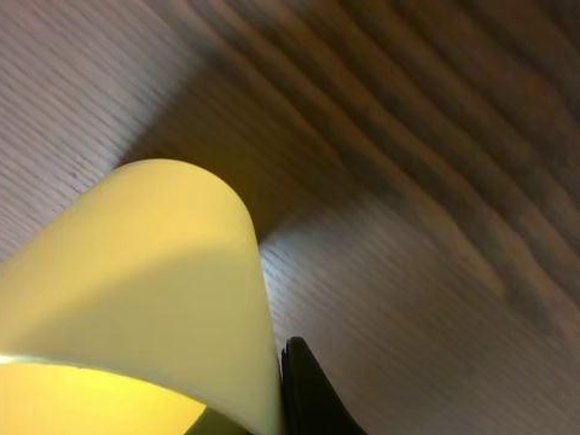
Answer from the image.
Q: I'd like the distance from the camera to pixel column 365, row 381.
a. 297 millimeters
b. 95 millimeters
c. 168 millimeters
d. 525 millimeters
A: c.
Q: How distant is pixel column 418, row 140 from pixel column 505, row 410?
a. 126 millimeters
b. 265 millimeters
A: a.
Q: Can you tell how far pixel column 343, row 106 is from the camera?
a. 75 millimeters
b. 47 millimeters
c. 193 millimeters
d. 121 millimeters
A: d.
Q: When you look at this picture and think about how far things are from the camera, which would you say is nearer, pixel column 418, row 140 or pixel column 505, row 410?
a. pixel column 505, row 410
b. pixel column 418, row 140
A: b.
